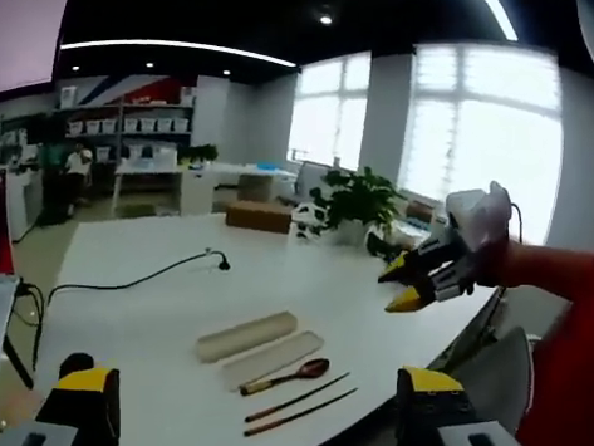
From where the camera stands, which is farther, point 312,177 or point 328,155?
point 328,155

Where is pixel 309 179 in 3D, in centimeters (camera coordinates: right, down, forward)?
(17.4, -59.8, 359.5)

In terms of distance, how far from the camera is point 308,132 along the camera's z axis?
455.0 centimetres

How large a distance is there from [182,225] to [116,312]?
662 millimetres

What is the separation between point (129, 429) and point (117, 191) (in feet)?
10.901

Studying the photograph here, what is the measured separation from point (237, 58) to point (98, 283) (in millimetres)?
5843

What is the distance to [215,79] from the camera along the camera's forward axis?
5346 millimetres

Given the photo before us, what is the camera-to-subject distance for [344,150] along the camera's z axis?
12.620ft

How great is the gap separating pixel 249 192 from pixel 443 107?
2949mm

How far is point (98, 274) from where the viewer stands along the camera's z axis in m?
0.613

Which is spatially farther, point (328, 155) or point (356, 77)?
point (328, 155)

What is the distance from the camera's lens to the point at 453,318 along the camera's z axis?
0.717 metres

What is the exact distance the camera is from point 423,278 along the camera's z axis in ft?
0.979

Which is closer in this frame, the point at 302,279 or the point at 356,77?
the point at 302,279

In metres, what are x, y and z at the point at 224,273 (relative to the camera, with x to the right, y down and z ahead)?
(-0.220, 0.151, 0.776)

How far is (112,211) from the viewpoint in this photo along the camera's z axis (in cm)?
284.8

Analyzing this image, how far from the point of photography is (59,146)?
2.630 meters
